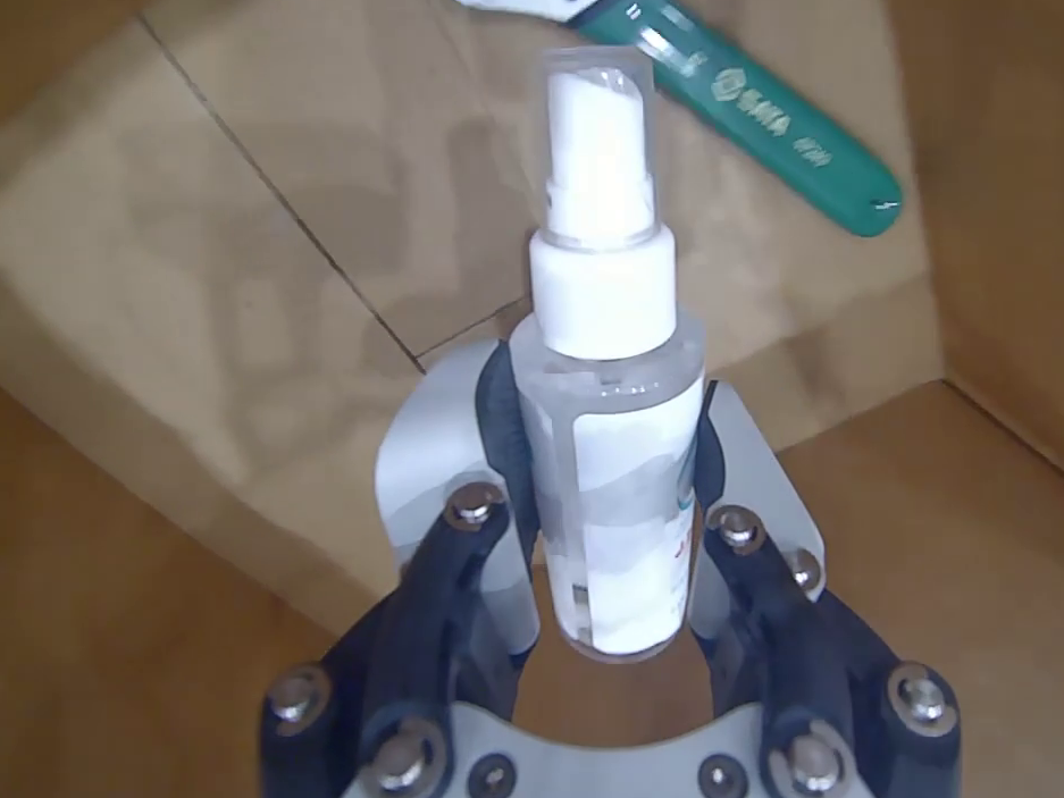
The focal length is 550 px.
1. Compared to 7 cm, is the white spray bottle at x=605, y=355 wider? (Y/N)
N
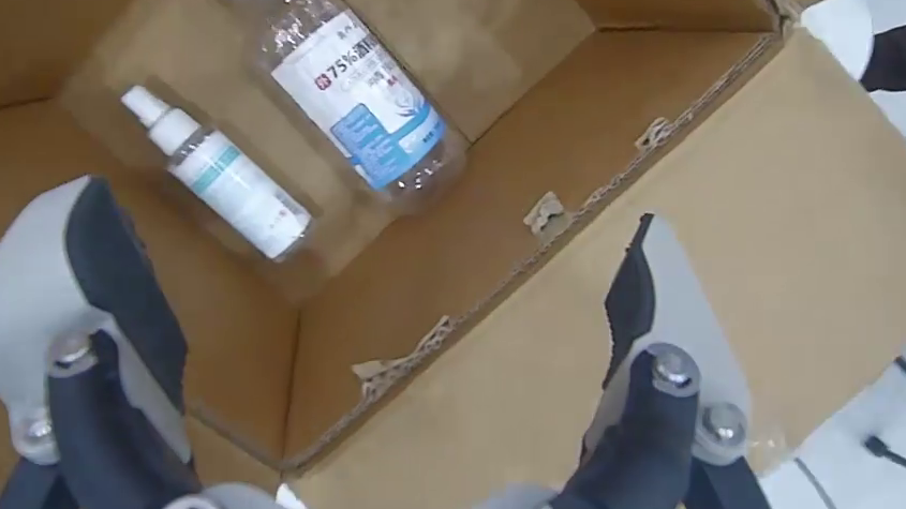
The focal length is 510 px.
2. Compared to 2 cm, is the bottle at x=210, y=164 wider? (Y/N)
Y
